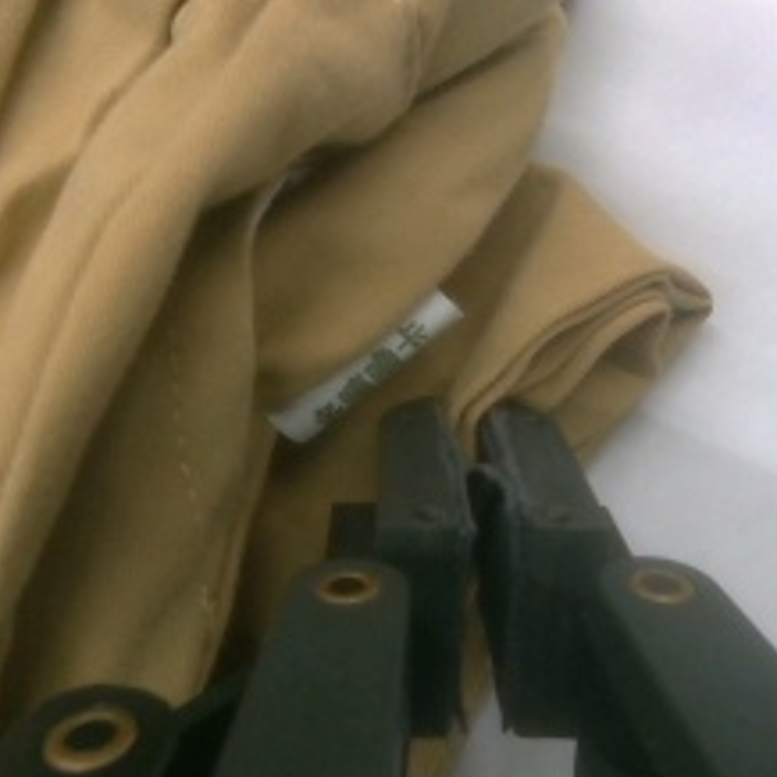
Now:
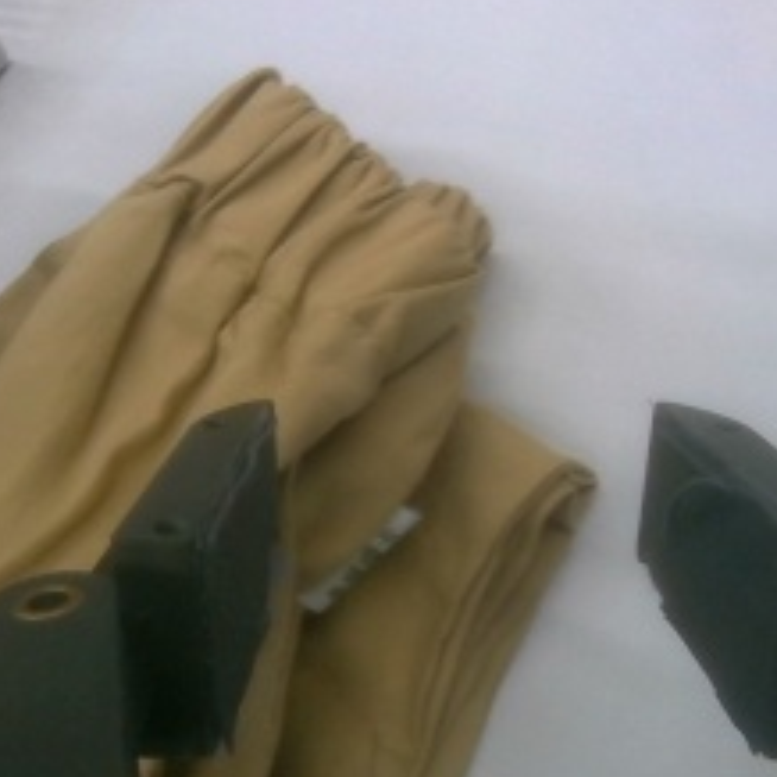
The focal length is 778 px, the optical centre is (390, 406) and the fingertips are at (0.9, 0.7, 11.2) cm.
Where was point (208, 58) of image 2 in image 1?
out of view
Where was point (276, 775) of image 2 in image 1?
[459, 275]
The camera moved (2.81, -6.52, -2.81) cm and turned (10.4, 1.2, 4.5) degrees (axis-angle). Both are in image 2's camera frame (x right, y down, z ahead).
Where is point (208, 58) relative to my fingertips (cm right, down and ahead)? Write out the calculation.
Match in image 1: out of view, so can't triangulate
Depth ~ 29.1 cm
Right of the camera = (x - centre x) * depth / focal length = (208 - 390) * 29.1 / 778 = -6.8 cm
Down from the camera = (y - centre y) * depth / focal length = (58 - 406) * 29.1 / 778 = -13.0 cm
Offset = (right, down, depth) - fingertips = (-6.8, -13.0, 29.1) - (0.9, 0.7, 11.2) = (-7.7, -13.7, 17.9) cm
Between the fingers? no
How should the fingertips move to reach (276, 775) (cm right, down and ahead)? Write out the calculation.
Match in image 1: (459, 275)
Lens distortion: small
Corrected for the turn = (459, 275) rotated by (-10.4, -1.2, -4.5) degrees = (437, 413)
Disparity in y = 413 - 775 = -362 px
Pixels from centre = 413 - 406 = 7 px
Depth = (focal length * move down - pixels from centre * move ahead) / disparity = (778 * (-6.52) - 7 * (-2.81)) / (-362) = (-5072.56 - (-19.67)) / (-362) = -5052.89 / (-362) = 14.0 cm
Right of the camera = (x - centre x) * depth / focal length = (276 - 390) * 14.0 / 778 = -2.1 cm
Down from the camera = (y - centre y) * depth / focal length = (775 - 406) * 14.0 / 778 = 6.6 cm
Offset = (right, down, depth) - fingertips = (-2.1, 6.6, 14.0) - (0.9, 0.7, 11.2) = (-3.0, 5.9, 2.8) cm
Between the fingers? no
